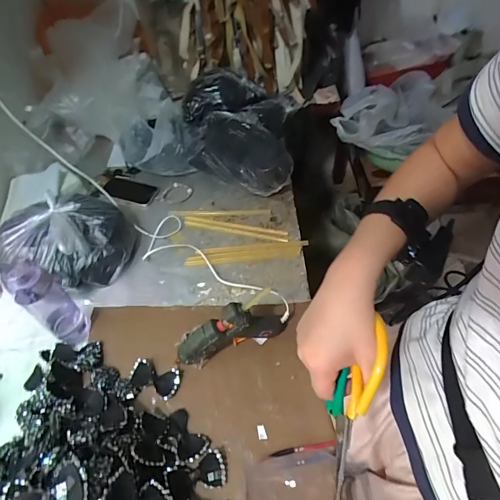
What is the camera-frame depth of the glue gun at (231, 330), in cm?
66.9
